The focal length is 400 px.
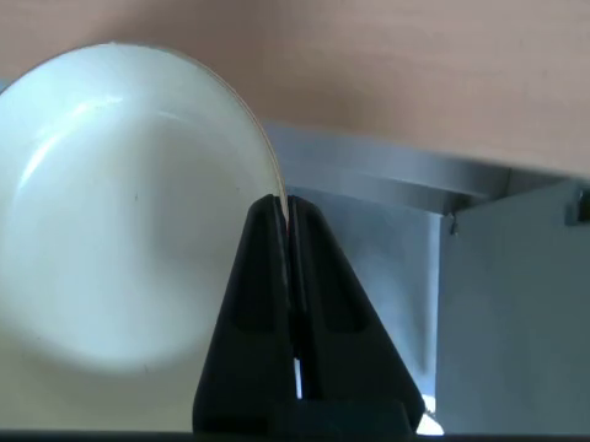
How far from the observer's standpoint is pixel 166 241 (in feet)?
0.522

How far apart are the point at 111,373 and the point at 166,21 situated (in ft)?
0.587

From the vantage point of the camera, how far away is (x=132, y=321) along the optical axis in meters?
0.160

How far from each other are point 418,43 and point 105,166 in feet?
0.502

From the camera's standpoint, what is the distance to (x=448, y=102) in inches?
7.48

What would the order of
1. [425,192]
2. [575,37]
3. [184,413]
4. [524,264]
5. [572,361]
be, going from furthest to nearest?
[425,192]
[524,264]
[572,361]
[575,37]
[184,413]

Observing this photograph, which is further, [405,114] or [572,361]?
[572,361]

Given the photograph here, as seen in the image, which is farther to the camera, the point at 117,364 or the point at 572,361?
the point at 572,361

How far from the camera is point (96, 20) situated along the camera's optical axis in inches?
8.51

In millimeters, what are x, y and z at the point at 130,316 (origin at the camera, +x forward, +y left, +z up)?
(160, 67, -39)

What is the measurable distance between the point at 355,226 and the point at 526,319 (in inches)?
22.00

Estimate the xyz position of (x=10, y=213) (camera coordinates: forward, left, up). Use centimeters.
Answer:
(15.7, 11.9, 0.3)

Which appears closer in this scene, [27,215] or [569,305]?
[27,215]

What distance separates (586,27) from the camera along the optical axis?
0.611ft

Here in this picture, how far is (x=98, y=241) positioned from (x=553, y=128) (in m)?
0.200

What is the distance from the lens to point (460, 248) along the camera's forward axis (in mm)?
641

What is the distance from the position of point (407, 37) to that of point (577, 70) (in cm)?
7.2

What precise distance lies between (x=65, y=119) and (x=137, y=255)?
6.3 centimetres

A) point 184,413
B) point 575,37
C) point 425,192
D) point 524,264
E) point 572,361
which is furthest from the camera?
point 425,192

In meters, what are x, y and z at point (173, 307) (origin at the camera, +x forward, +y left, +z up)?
(0.158, 0.049, -0.035)

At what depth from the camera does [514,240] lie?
1.401 feet

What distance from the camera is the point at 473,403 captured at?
544 millimetres

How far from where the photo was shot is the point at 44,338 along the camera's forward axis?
0.514 feet
